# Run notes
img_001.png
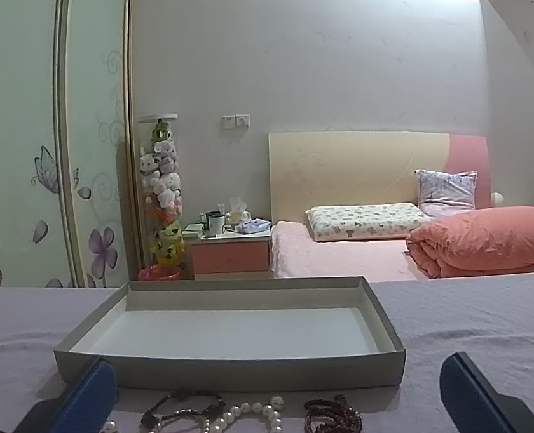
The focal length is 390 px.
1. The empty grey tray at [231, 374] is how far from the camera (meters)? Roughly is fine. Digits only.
0.3
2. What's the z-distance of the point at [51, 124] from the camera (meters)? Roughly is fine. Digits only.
1.5
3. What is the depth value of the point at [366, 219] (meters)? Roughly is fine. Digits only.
2.0
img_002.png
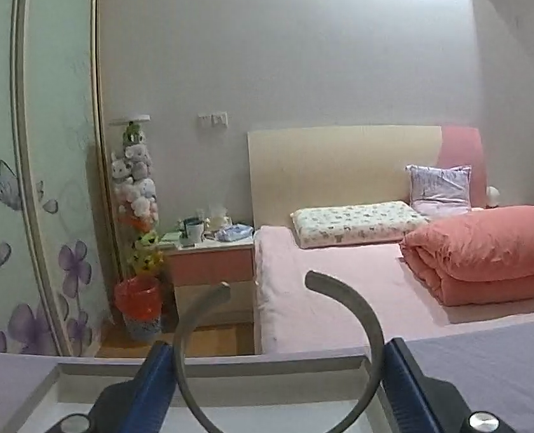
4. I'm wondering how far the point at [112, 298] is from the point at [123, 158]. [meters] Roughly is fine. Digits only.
0.8
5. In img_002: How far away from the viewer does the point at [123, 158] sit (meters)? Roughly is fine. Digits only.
2.0
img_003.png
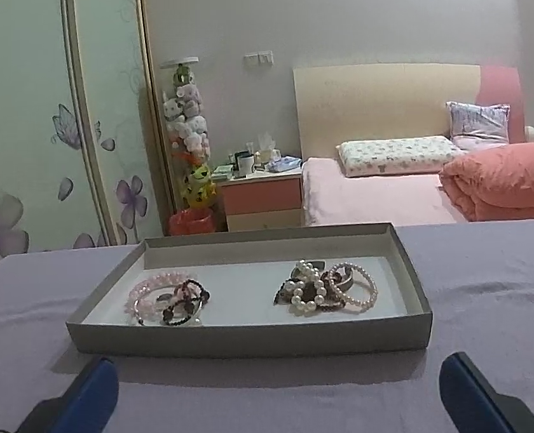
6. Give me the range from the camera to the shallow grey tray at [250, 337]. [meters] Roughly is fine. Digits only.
0.3
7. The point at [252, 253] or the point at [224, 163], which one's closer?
point at [252, 253]
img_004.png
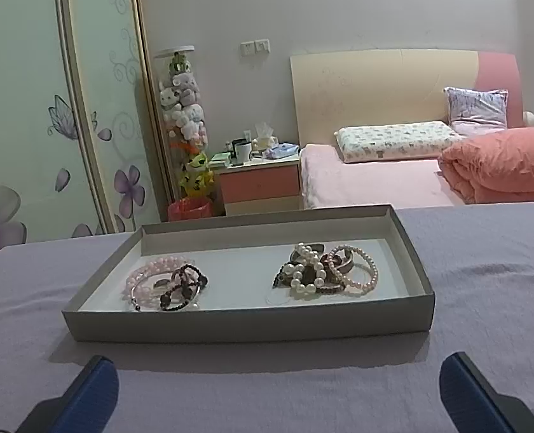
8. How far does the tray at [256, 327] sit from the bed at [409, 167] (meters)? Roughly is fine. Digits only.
1.6
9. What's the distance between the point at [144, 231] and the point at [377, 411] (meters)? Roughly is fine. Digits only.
0.4
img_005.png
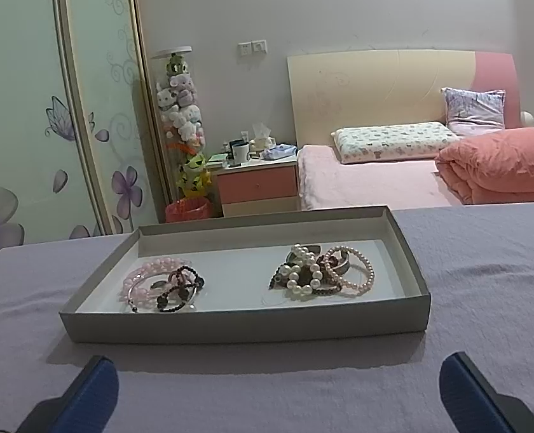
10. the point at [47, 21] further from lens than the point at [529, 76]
no
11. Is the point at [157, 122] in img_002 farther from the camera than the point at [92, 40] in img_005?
yes
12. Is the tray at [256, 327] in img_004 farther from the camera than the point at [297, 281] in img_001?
no
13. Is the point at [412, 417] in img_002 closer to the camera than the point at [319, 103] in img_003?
yes
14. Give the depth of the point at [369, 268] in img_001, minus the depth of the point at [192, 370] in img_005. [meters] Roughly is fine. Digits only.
1.3
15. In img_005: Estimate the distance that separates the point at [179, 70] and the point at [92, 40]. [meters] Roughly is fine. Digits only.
0.6
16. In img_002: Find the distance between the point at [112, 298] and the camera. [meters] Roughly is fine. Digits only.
2.2
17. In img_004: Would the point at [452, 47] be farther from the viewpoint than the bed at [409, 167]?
yes
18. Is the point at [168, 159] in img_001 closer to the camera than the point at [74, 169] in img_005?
no
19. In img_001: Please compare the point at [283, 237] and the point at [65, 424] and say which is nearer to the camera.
point at [65, 424]
